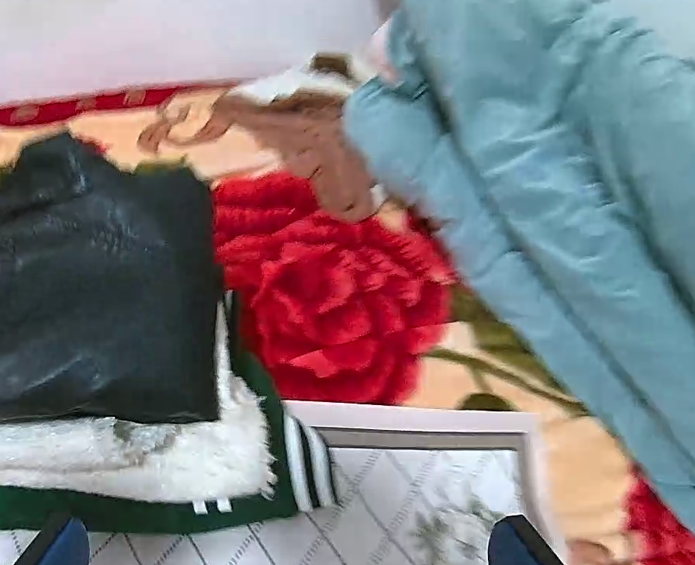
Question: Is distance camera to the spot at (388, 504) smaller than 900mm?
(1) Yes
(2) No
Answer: 1

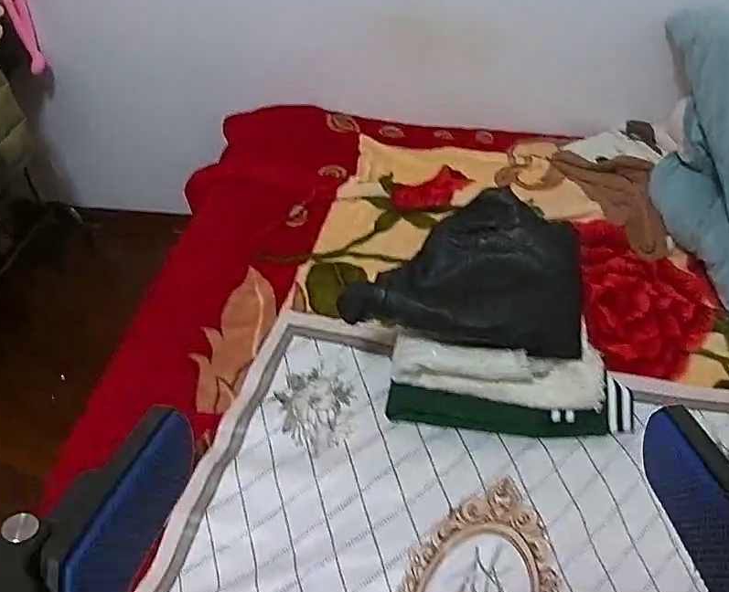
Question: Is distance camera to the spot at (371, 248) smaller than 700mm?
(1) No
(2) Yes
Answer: 1

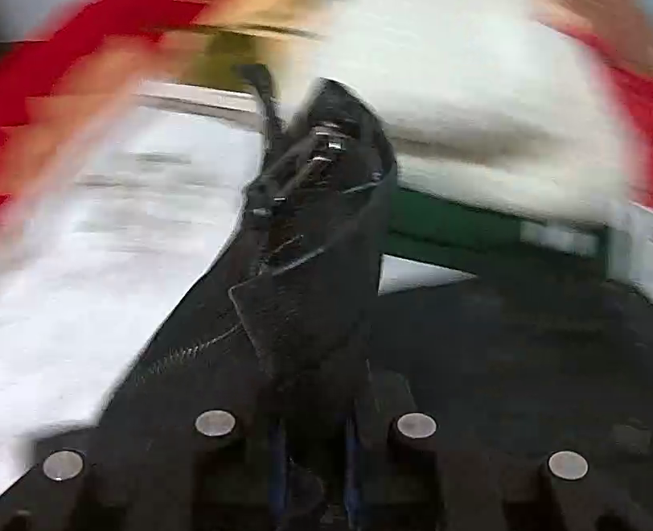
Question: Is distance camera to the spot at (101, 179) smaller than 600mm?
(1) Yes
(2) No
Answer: 1

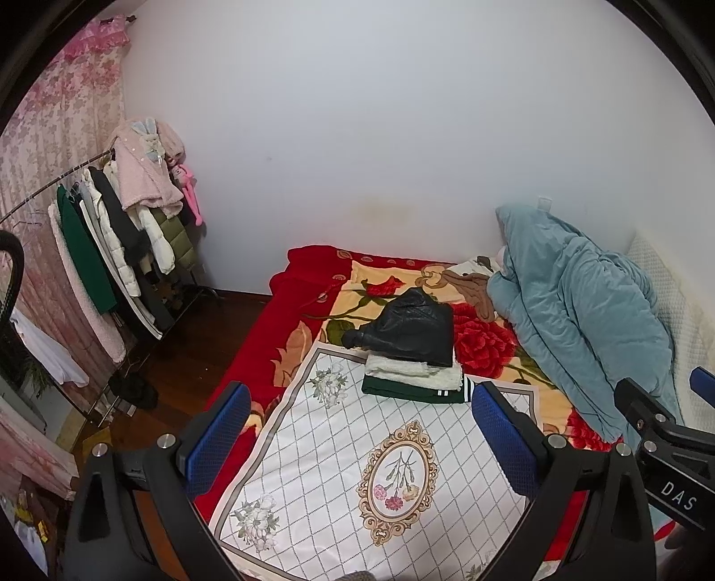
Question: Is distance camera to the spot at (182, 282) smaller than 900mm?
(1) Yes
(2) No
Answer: 2

